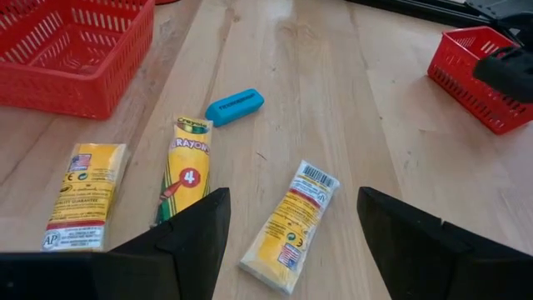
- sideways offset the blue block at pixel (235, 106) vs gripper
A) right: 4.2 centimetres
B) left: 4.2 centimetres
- B
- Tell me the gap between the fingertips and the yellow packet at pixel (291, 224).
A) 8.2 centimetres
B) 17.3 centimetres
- A
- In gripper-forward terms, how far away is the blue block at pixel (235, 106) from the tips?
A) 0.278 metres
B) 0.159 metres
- B
